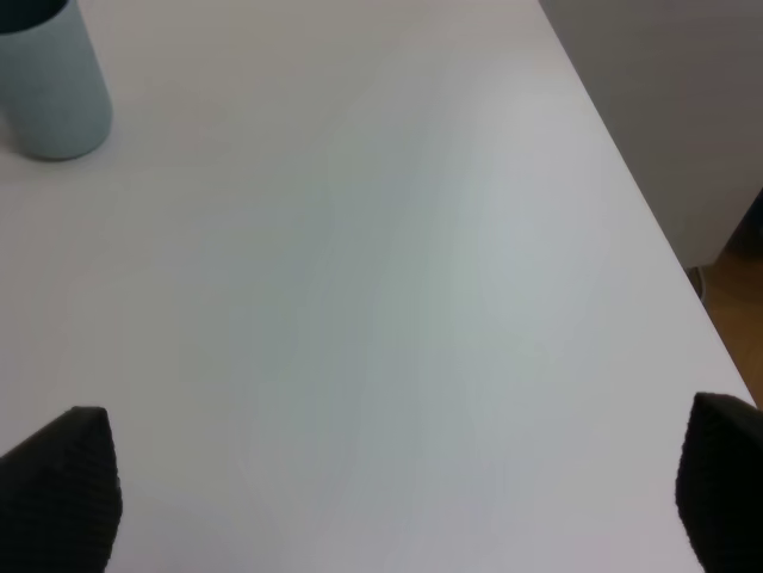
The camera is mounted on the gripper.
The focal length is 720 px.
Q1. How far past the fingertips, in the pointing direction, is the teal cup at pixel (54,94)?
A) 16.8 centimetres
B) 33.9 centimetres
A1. B) 33.9 centimetres

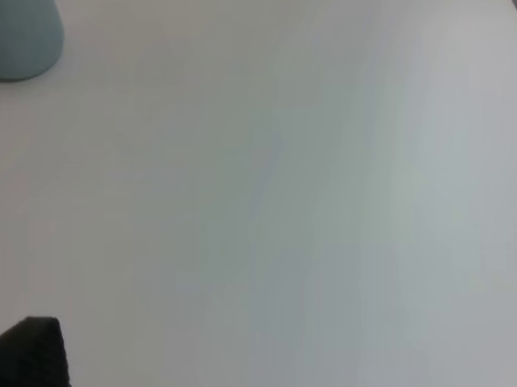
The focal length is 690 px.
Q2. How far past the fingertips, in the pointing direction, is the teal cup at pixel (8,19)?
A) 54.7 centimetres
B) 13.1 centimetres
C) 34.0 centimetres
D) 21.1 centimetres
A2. C) 34.0 centimetres

